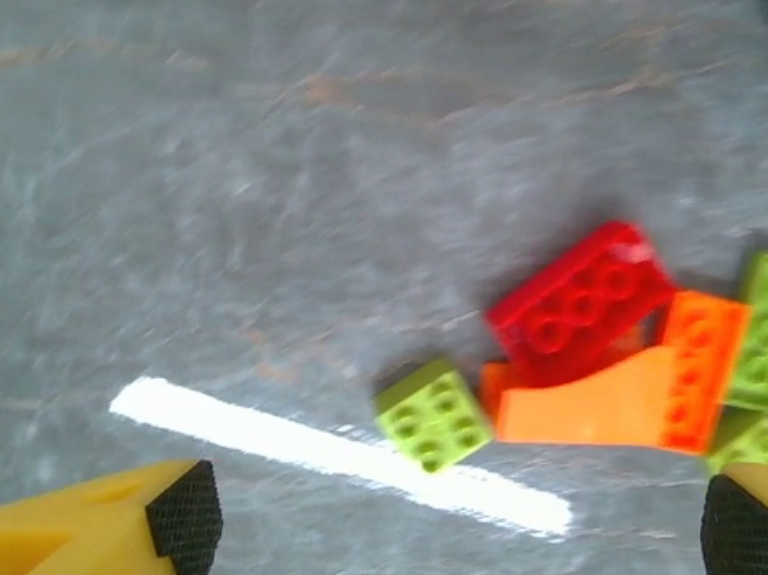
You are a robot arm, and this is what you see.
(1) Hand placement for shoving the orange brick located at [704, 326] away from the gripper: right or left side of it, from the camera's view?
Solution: Left.
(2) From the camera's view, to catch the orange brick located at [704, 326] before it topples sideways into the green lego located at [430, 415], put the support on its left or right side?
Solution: Left.
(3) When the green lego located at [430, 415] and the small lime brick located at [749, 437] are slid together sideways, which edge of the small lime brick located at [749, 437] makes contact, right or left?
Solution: Left.
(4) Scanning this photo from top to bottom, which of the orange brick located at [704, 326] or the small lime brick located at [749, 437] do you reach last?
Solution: The small lime brick.
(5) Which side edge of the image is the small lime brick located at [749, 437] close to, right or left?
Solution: Right.
